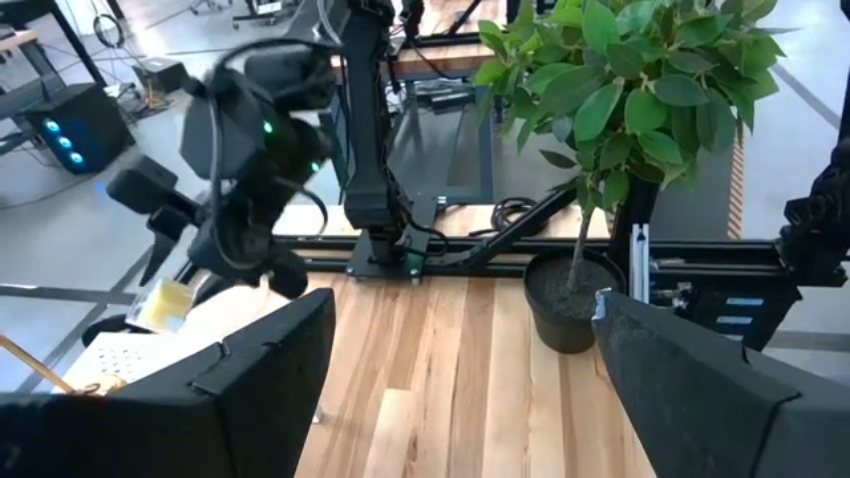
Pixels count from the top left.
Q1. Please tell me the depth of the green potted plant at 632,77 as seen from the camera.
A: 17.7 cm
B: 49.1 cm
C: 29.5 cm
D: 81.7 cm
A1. C

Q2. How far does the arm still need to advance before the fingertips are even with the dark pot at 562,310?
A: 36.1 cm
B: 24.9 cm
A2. A

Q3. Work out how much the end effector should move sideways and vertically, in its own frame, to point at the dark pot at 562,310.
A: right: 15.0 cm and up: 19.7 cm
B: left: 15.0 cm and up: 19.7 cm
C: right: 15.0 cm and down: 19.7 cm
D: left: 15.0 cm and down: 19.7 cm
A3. C

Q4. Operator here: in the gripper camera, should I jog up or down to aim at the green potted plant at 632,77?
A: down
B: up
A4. B

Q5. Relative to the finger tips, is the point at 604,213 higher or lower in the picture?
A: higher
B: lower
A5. A

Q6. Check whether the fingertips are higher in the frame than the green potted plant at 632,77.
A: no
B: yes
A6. A

